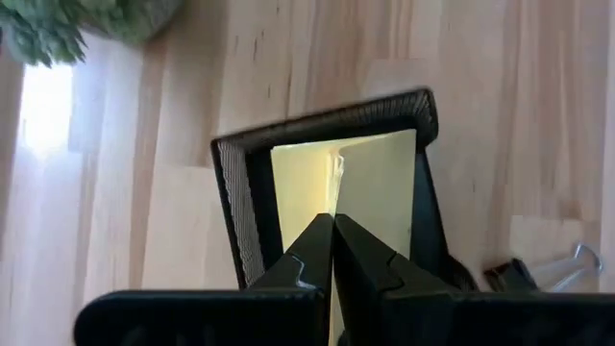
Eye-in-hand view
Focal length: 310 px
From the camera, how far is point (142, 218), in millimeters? 207 millimeters
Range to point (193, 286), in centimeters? 19.8 centimeters
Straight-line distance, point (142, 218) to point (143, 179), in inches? 1.0 inches
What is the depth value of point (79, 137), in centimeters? 21.9 centimeters
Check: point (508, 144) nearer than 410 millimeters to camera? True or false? true
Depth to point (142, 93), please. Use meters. 0.211 meters
